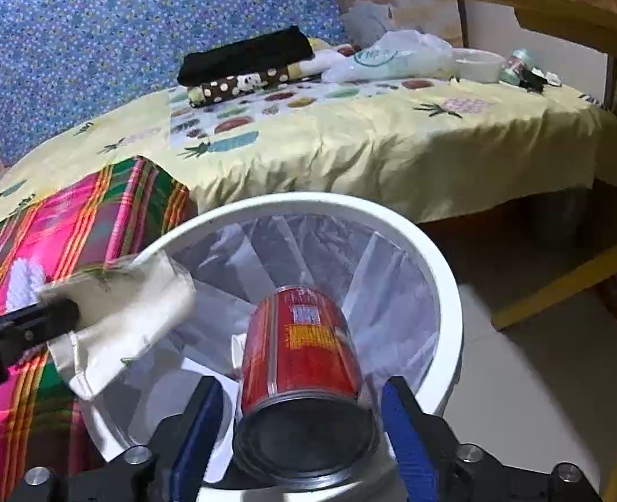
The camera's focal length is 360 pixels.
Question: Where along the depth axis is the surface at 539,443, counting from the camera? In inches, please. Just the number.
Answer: 20.0

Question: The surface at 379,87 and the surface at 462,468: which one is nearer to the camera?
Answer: surface at 462,468

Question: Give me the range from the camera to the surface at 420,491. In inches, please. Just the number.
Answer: 2.6

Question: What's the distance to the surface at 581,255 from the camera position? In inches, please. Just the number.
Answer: 33.6

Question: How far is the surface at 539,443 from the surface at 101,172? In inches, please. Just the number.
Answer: 35.3

